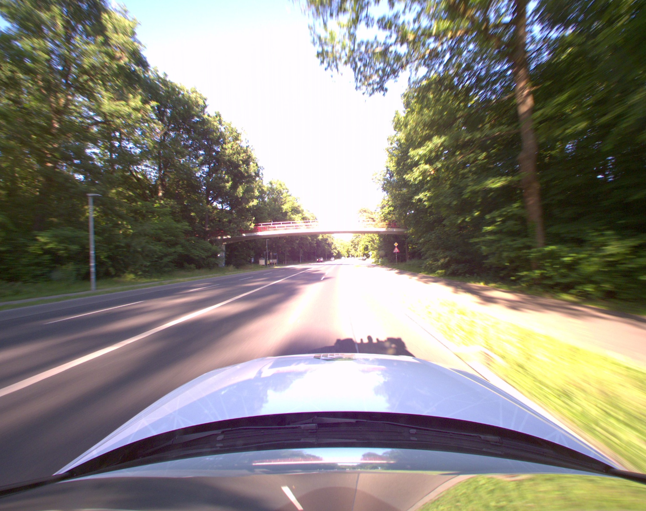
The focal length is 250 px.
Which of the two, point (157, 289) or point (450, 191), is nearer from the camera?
point (450, 191)

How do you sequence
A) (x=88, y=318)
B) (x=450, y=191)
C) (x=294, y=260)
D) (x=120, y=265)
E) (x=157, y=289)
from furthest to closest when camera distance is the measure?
(x=294, y=260)
(x=120, y=265)
(x=157, y=289)
(x=450, y=191)
(x=88, y=318)

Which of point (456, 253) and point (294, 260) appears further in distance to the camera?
point (294, 260)

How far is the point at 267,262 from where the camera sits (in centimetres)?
6234

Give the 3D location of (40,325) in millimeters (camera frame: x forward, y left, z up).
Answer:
(6245, 6681, -1628)

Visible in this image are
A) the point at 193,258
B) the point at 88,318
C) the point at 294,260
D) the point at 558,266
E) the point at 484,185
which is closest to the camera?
the point at 88,318

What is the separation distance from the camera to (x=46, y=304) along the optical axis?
29.5 feet

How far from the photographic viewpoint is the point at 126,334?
5403 millimetres

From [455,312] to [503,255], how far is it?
4.82 m

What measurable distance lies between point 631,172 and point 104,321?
55.2ft

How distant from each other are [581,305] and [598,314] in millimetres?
1248

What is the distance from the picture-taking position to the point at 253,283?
15.8m

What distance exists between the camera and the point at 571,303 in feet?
23.5

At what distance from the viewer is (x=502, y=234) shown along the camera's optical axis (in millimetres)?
10488

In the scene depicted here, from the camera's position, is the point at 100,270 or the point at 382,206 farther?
the point at 382,206

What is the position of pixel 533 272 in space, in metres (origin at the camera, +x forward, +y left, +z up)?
(8.86, -7.57, -0.61)

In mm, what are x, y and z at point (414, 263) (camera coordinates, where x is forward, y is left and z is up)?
(30896, -11305, -992)

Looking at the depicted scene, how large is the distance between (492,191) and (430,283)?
5.47 m

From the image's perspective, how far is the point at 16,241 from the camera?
586 inches

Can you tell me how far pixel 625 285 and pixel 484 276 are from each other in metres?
7.45

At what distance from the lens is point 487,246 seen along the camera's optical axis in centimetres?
1246

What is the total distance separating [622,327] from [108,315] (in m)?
12.1

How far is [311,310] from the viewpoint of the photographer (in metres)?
7.43
